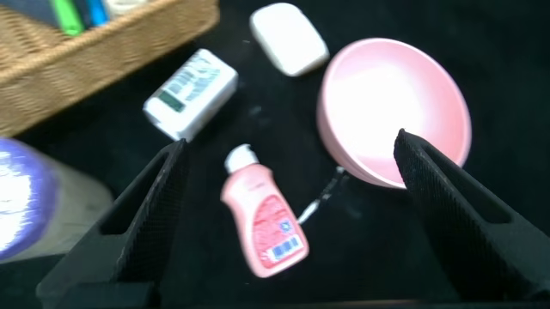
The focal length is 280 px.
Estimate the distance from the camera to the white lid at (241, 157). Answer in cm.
25.8 cm.

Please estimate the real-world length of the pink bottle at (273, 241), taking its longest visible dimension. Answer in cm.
11.2 cm.

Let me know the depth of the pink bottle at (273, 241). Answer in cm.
23.4 cm.

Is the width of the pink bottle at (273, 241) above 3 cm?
Yes.

